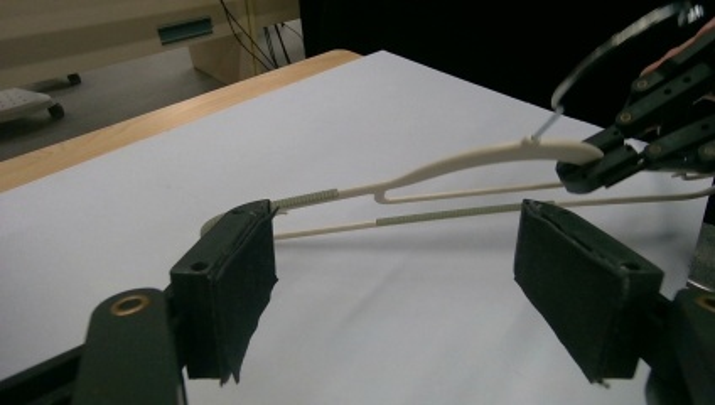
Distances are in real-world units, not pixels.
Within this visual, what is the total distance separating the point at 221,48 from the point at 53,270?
1702 mm

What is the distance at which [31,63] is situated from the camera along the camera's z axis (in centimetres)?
110.6

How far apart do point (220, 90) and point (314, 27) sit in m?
1.005

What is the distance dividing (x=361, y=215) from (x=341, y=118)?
17.5cm

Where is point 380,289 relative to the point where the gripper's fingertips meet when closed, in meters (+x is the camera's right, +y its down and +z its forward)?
(0.007, 0.058, 0.162)

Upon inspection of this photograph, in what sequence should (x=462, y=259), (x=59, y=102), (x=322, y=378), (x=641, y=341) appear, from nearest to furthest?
1. (x=641, y=341)
2. (x=322, y=378)
3. (x=462, y=259)
4. (x=59, y=102)

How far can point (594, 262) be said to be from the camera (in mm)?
73

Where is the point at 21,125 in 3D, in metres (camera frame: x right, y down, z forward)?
(-1.379, -0.315, 1.487)

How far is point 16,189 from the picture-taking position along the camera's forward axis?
1.111ft

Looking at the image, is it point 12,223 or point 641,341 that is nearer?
point 641,341

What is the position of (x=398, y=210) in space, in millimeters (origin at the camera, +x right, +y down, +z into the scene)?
(38, 7, 343)

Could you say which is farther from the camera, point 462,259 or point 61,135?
point 61,135

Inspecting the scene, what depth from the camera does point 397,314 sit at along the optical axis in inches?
10.24

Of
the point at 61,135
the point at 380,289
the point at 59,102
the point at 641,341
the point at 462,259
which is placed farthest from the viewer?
the point at 59,102

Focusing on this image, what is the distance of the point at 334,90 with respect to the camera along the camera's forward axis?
1.711ft

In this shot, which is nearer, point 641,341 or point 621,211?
point 641,341

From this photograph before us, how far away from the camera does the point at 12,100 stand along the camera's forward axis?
141.5cm

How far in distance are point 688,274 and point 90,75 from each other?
93.52 inches

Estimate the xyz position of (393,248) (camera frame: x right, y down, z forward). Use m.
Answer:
(0.030, 0.039, 0.307)

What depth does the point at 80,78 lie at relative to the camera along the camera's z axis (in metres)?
1.794

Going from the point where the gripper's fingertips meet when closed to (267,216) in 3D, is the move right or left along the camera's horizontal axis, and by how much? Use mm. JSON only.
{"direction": "left", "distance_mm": 32}

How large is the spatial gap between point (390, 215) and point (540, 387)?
173 mm

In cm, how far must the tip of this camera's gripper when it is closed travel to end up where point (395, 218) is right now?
20.8

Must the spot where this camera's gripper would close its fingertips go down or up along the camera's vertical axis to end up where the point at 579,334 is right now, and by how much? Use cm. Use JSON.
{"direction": "down", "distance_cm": 2.1}

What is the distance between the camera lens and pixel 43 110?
4.819 feet

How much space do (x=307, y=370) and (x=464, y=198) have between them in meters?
0.217

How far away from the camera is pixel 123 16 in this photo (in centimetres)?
121.5
